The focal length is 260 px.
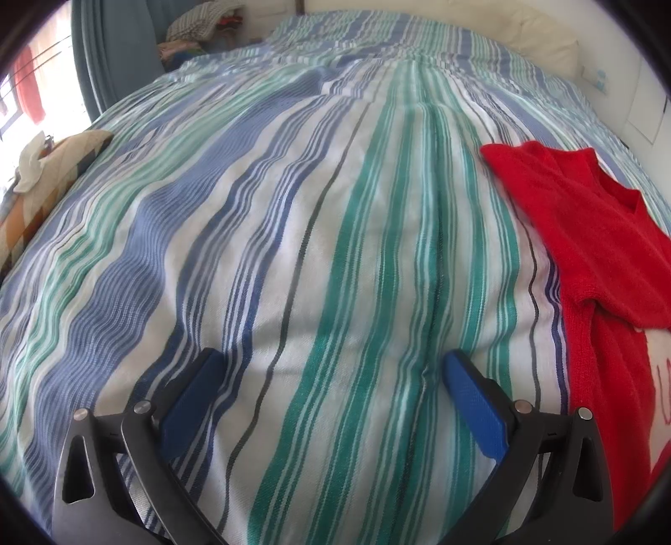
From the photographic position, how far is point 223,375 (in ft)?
0.27

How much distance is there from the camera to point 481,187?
0.440 feet

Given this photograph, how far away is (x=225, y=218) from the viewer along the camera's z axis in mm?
124

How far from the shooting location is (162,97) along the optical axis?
0.37 metres

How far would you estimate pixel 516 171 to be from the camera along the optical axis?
0.427 feet

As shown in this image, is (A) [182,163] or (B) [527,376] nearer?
(B) [527,376]

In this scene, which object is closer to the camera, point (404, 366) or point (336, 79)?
point (404, 366)

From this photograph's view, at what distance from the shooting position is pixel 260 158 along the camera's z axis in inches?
6.07

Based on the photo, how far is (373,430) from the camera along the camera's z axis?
0.223 ft

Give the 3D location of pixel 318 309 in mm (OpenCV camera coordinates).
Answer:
(-5, 11, 92)

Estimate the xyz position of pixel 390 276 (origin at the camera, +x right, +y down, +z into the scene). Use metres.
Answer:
(0.022, -0.001, 0.098)

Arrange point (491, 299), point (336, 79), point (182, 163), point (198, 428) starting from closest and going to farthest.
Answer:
point (198, 428) → point (491, 299) → point (182, 163) → point (336, 79)

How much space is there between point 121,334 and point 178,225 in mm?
67

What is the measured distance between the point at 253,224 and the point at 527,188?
0.16 metres

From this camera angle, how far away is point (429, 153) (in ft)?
0.49

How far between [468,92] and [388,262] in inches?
14.74

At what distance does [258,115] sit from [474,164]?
19.2 cm
